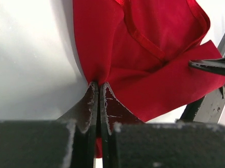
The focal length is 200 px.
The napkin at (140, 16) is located 0.082 m from the end effector's fingertips.
